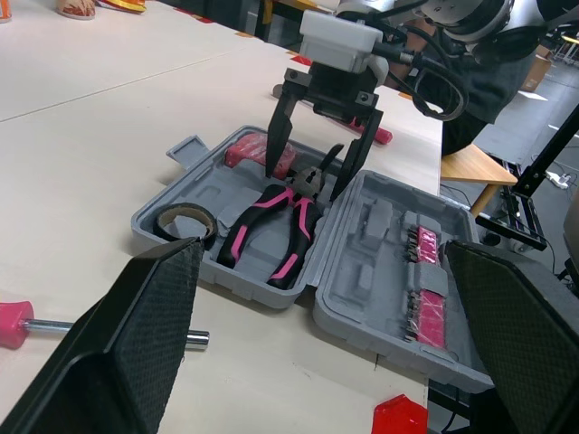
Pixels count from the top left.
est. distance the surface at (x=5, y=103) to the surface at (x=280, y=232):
28 cm
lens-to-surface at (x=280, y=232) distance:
27 cm
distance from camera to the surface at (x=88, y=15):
55 cm
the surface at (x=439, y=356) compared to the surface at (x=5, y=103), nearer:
The surface at (x=439, y=356)
